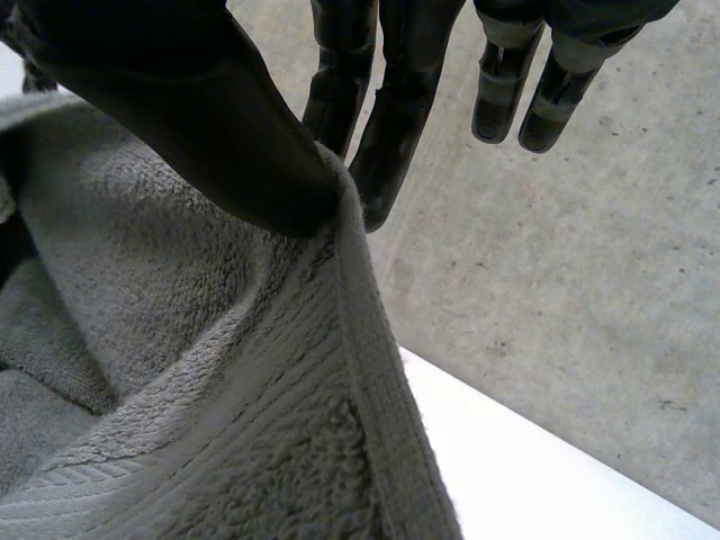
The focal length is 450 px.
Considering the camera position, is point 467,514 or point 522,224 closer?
point 467,514

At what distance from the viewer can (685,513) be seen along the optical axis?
525mm

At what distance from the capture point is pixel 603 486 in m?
0.526

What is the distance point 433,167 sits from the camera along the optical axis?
0.675 meters

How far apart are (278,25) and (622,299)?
2.387ft

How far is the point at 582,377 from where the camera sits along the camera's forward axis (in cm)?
58.3

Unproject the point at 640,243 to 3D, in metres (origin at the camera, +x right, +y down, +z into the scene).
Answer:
(0.356, -0.029, 0.550)

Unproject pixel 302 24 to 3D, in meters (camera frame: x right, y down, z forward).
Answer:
(-0.096, -0.431, 0.784)

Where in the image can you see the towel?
[204, 428]

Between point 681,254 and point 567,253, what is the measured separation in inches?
4.94

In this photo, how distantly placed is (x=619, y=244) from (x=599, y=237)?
2.5 centimetres

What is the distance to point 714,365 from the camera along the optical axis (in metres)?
0.517

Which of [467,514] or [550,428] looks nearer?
[467,514]

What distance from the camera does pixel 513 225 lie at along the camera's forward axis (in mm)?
621

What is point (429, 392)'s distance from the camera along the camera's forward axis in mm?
605

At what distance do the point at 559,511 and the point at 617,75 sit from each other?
52.5 centimetres

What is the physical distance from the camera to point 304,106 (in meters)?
0.786

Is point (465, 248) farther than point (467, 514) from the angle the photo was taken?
Yes
